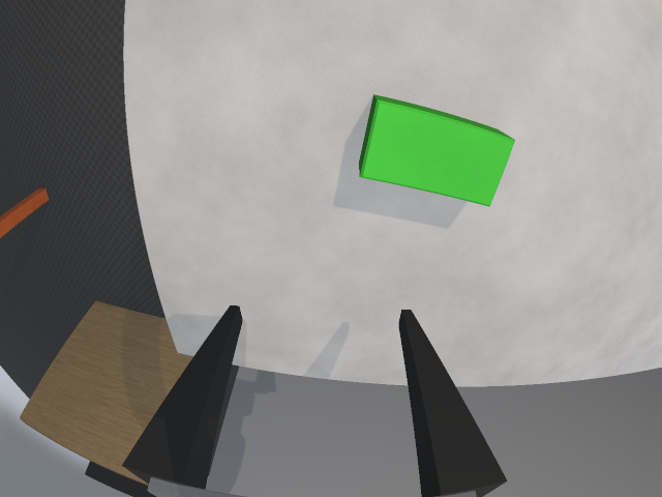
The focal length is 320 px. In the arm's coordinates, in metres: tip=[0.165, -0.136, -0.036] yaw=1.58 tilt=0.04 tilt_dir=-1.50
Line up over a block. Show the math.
Block: pixel (432, 151)
Going straight down, the gripper lands at: (326, 257)
Offset right in the picture ≈ 0.049 m
Offset up in the picture ≈ 0.078 m
Picture right, in the arm's axes = (cos(yaw), sin(yaw)) = (cos(1.58), sin(1.58)) = (-0.009, 1.000)
Picture up, in the arm's axes = (-sin(yaw), cos(yaw)) = (-1.000, -0.009)
Move = offset right × picture right + offset up × picture up = 0.049 × (-0.009, 1.000) + 0.078 × (-1.000, -0.009) = (-0.078, 0.048) m
New position = tip + move = (0.165, -0.136) + (-0.078, 0.048) = (0.087, -0.088) m
Length of the move = √((-0.078)² + 0.048²) = 0.092 m
Lined up before the move (within 0.02 m)? 0.092 ≥ 0.02, so no
